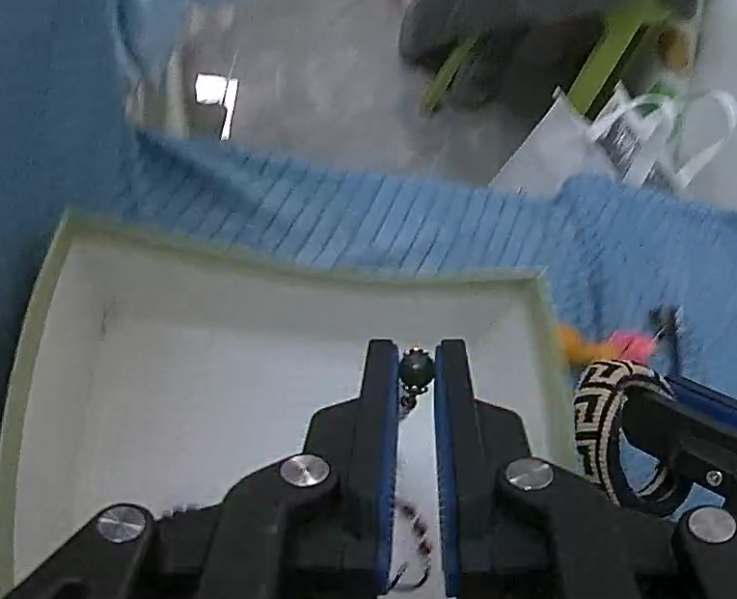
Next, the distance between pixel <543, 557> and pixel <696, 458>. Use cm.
The direct distance between pixel <543, 557> and pixel <696, 458> works out to 8.9 cm.
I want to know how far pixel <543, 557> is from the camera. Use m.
Looking through the camera, pixel <543, 557> is about 0.072 m away.
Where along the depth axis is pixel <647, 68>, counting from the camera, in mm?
The camera is separated from pixel <647, 68> by 886 mm.
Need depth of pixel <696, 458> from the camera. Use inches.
Pixel <696, 458> has a depth from the camera of 5.3 in.
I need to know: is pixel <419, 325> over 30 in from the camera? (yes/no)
no
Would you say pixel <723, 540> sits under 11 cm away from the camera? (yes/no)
yes
